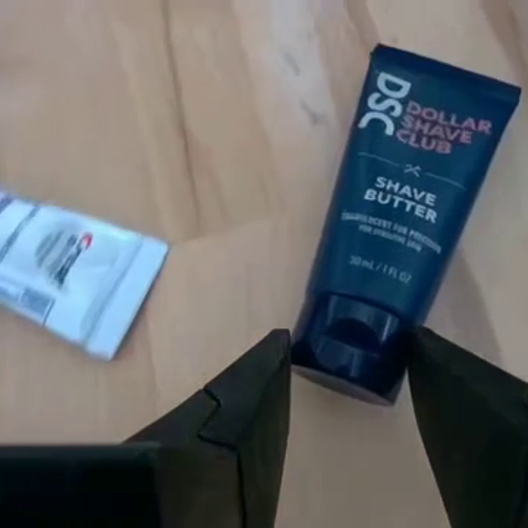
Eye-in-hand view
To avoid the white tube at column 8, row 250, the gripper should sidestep right.
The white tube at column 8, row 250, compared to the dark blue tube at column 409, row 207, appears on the left side in the image.
